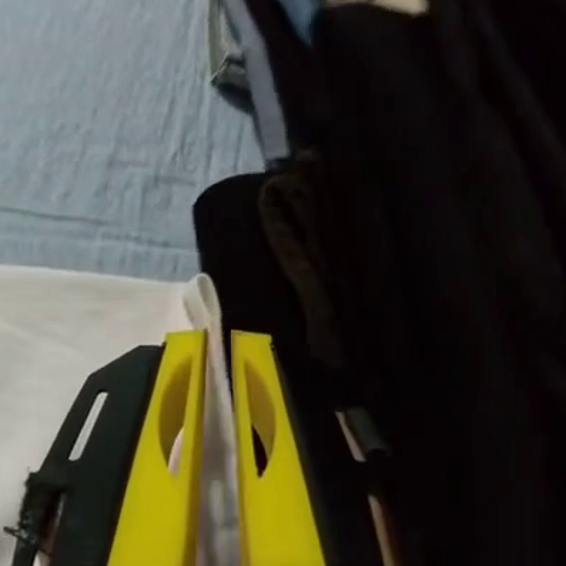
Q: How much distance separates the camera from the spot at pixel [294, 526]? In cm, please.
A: approximately 6.3 centimeters
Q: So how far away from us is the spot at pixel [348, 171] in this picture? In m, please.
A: approximately 0.133 meters
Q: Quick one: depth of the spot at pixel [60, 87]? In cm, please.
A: approximately 21.7 centimeters
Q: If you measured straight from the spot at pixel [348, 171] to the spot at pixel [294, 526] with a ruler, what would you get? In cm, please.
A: approximately 10.8 centimeters
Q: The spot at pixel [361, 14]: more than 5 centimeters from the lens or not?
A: yep
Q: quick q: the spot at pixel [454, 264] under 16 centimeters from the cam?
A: yep
